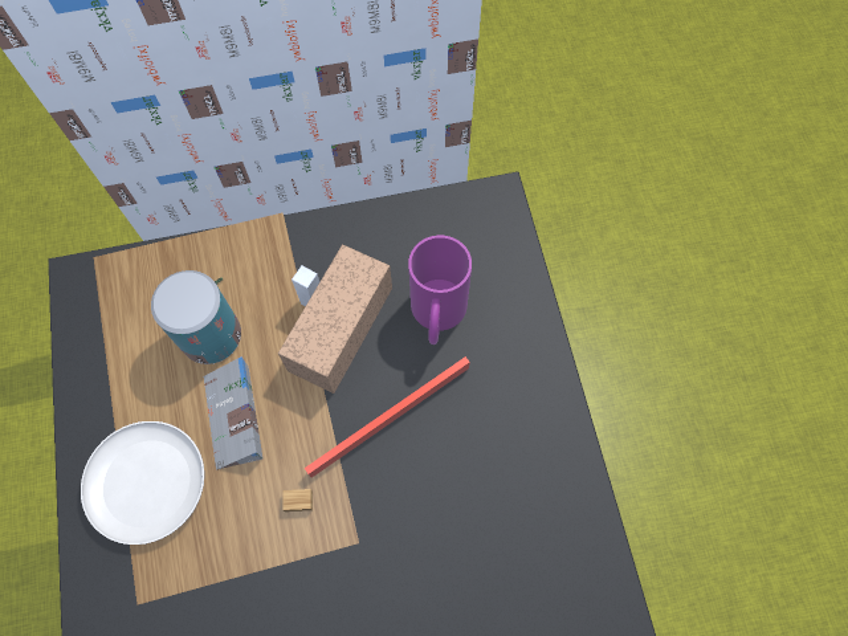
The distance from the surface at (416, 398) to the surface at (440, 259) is 16.3 cm.
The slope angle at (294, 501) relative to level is 1°.
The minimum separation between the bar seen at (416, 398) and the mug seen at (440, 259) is 3.2 cm.
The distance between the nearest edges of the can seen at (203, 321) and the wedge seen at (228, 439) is 1.1 cm.
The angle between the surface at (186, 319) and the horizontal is 0°.
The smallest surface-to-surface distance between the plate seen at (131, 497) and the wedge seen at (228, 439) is 1.5 cm.
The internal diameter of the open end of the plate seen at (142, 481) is 13.1 cm.
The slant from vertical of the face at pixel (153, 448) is 90°.
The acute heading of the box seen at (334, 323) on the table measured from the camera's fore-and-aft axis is 27°.
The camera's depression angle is 68°.
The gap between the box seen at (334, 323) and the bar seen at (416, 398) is 5.9 cm.
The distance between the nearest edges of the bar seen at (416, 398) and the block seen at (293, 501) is 1.4 cm.
